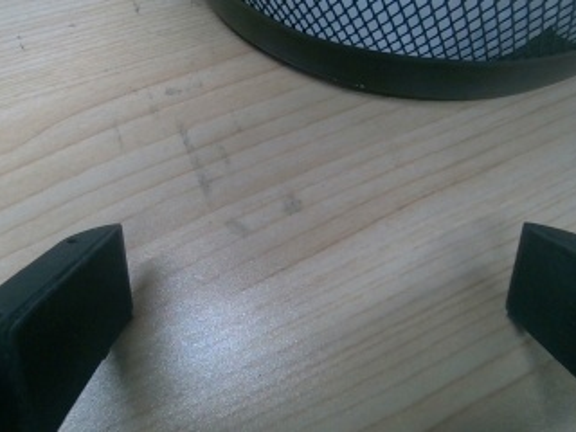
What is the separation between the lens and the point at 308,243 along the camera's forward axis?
0.333 feet

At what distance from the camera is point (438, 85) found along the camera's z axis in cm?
11.6

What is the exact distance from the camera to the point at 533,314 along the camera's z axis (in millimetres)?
81

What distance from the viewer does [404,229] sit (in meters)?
0.105

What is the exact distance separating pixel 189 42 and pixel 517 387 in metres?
0.135

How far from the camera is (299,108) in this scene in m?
0.120

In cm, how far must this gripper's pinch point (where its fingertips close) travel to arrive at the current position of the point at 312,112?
3.9

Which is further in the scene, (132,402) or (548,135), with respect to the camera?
(548,135)

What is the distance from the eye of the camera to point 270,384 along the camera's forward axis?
0.284 feet

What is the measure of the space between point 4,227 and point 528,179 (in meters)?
0.144

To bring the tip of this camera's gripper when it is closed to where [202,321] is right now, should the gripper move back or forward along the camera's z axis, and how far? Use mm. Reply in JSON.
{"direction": "back", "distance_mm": 21}

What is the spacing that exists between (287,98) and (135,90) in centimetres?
4.7

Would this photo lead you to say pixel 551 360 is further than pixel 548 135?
No

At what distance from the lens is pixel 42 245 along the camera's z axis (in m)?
0.097

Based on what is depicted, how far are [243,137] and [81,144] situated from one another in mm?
47

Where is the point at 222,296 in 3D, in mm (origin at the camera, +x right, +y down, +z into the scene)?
(-16, 19, 94)

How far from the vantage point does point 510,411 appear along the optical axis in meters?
0.087

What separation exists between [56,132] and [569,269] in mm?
130

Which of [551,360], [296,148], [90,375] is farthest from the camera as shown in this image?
[296,148]

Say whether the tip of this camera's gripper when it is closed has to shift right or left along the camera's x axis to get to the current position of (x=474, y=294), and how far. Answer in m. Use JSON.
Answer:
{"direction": "right", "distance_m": 0.039}

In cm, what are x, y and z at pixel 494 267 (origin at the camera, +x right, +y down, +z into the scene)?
(5.3, 1.3, 10.1)

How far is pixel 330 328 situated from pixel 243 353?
0.021m

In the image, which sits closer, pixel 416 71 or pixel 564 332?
pixel 564 332

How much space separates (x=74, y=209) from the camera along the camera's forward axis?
0.333 ft

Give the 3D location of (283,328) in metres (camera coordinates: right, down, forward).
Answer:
(-0.001, 0.027, 0.092)

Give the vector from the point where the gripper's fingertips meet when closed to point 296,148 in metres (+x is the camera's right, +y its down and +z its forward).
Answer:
(-0.005, -0.026, 0.001)

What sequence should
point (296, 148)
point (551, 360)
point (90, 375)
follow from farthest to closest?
1. point (296, 148)
2. point (551, 360)
3. point (90, 375)
